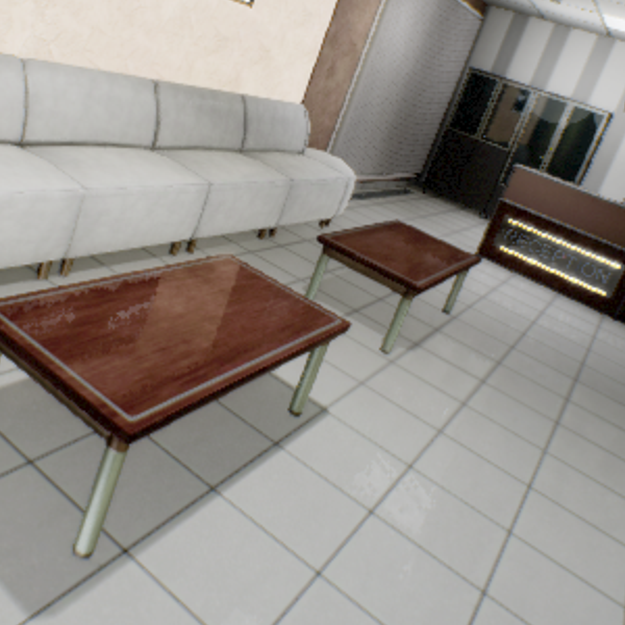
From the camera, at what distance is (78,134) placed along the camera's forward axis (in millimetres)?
4103

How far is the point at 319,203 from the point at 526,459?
125 inches

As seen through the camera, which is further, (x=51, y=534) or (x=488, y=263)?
(x=488, y=263)

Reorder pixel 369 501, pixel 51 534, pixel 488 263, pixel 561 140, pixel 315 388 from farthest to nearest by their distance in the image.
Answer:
pixel 561 140 → pixel 488 263 → pixel 315 388 → pixel 369 501 → pixel 51 534

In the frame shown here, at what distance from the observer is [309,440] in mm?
3381

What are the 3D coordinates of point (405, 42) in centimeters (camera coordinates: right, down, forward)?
(120, -349, 821)

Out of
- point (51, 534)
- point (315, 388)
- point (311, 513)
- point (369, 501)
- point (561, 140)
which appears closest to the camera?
point (51, 534)

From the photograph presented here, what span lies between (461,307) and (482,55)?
21.5 feet

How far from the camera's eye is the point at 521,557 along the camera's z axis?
3.23m

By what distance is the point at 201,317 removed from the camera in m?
2.84

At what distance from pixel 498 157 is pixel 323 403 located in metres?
8.04

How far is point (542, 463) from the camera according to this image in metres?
4.09

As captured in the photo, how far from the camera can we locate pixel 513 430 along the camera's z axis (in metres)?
4.33

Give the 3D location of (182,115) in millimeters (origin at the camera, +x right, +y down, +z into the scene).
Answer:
(-1028, -1550, 4983)

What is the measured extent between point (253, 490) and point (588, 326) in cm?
527

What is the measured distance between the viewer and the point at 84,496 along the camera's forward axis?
2506mm

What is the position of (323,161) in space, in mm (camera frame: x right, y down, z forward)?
(112, -1624, 6937)

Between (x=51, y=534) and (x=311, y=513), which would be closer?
(x=51, y=534)

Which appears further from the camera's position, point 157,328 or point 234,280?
point 234,280

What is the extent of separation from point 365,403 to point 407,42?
597 cm

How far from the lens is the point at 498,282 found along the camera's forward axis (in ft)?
24.7

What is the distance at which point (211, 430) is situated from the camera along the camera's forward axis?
10.3 ft

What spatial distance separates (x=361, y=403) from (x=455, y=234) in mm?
5629
